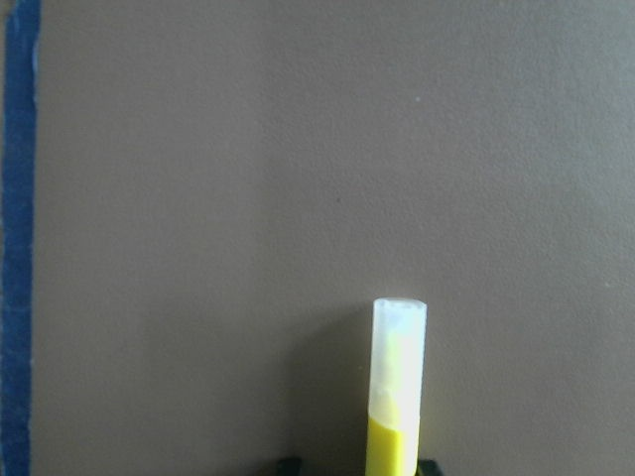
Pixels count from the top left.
What depth does the camera see the point at (x=209, y=111) at?
A. 0.223 meters
B. 0.136 meters
C. 0.083 meters
B.
Let me know the depth of the point at (x=326, y=379).
A. 0.081 meters
B. 0.145 meters
C. 0.261 meters
D. 0.045 meters
B.
Q: distance between the yellow pen @ (x=397, y=397) and the point at (x=444, y=134)?
A. 0.079 meters
B. 0.232 meters
C. 0.136 meters
D. 0.046 meters
A.
